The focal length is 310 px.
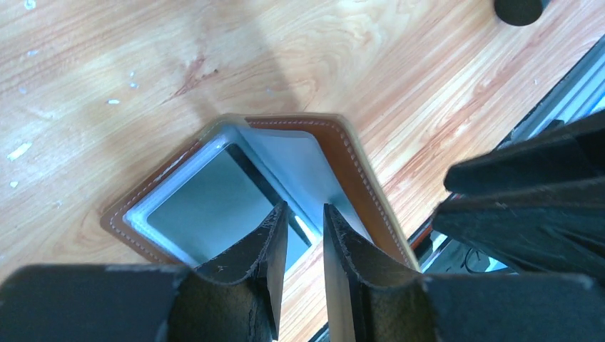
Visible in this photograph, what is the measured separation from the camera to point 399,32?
20.8 centimetres

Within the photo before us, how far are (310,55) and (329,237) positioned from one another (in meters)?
0.115

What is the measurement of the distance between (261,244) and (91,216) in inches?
3.71

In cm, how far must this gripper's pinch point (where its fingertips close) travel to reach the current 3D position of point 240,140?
5.3

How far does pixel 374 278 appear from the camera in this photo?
67 millimetres

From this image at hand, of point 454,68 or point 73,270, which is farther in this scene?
point 454,68

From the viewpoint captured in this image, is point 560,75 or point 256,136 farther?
point 560,75

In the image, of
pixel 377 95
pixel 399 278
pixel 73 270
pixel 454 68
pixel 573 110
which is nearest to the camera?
pixel 73 270

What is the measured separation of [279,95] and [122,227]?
0.103 m

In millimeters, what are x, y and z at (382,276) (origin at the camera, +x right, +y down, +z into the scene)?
(17, 23, 69)

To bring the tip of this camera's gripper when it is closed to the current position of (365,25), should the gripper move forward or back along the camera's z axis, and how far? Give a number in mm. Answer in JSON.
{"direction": "forward", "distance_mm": 41}

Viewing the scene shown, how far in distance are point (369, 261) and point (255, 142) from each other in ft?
0.304

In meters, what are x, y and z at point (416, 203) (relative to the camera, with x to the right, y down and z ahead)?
(0.094, 0.026, 0.267)

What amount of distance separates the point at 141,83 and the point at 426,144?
0.209 metres

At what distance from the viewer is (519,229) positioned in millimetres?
100

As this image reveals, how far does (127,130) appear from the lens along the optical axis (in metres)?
0.136

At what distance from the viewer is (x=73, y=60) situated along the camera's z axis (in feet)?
0.394

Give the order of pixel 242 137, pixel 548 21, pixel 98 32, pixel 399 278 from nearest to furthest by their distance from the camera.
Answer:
pixel 399 278
pixel 98 32
pixel 242 137
pixel 548 21

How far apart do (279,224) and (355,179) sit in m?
0.032

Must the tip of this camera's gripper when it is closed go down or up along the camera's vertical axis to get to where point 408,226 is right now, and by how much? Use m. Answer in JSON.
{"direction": "down", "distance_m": 0.028}

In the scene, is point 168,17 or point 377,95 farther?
point 377,95

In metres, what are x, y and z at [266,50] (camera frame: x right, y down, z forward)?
(-0.022, -0.065, 0.161)

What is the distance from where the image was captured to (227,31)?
0.486 feet

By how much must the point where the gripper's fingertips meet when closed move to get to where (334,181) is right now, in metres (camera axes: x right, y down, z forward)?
(0.012, -0.015, -0.028)

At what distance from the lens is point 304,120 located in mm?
108

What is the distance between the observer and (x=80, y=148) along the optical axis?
0.128m

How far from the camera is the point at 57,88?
120 mm
